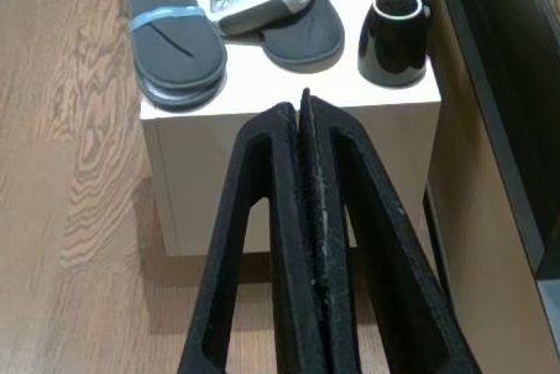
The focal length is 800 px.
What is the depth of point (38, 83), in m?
1.675
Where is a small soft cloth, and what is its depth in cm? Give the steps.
Pixel: (179, 50)
Edge pixels: (132, 46), (217, 33)
Apparent size = sqrt((217 - 132)**2 + (46 - 33)**2) = 86 px
Actual size ~ 11.3 cm
Depth = focal length * actual size / apparent size = 800 * 11.3 / 86 = 105.1 cm
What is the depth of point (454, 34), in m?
1.110
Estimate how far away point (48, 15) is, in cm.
183.6
